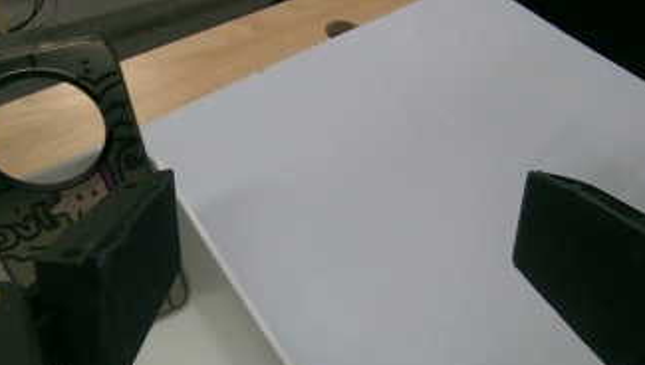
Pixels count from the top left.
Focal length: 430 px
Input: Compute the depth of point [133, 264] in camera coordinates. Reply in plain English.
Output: 73 millimeters from the camera.
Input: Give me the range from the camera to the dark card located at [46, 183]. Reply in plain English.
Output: 206 millimeters from the camera.
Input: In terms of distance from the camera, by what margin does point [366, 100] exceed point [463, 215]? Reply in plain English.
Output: 60 millimeters, approximately.
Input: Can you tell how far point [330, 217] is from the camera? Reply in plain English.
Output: Looks like 342 millimeters.
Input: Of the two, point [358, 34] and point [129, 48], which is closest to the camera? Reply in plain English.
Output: That's point [358, 34].
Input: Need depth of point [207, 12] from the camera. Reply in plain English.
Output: 1580 millimeters or so.
